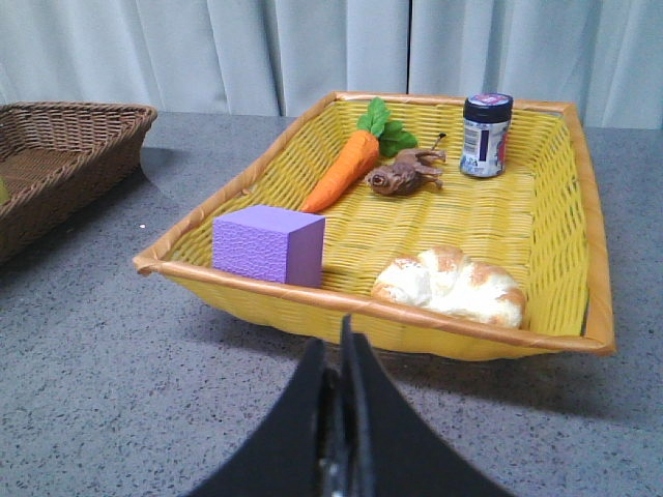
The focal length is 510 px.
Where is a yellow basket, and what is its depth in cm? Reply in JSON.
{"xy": [363, 316], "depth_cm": 29.7}
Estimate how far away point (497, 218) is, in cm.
48.2
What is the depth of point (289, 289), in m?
0.303
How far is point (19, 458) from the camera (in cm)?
30.3
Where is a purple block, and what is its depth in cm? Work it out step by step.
Pixel: (267, 245)
Endpoints: (212, 236), (323, 250)
Apparent size = √((323 − 212)² + (250 − 236)²) = 112 px
True size ≈ 8.1 cm
Depth = focal length × true size / apparent size = 510 × 8.1 / 112 = 36.9 cm
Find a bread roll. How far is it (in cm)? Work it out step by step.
Pixel: (448, 287)
Endpoints: (388, 267), (524, 298)
Apparent size = √((524 − 388)² + (298 − 267)²) = 139 px
True size ≈ 8.8 cm
Depth = focal length × true size / apparent size = 510 × 8.8 / 139 = 32.3 cm
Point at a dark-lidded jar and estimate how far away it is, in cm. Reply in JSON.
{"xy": [486, 136], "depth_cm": 52.1}
